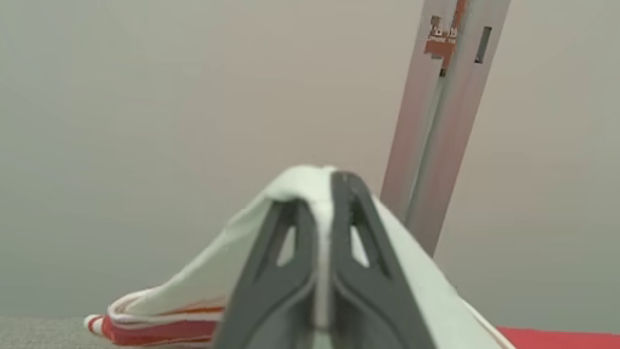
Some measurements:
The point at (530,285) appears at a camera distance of 67.0 cm.
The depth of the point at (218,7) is 49.6 cm.
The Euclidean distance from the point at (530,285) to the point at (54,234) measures 51.2 cm.
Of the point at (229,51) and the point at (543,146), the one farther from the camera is the point at (543,146).
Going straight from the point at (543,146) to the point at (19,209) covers 51.8 cm.
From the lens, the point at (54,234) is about 56.2 cm away.
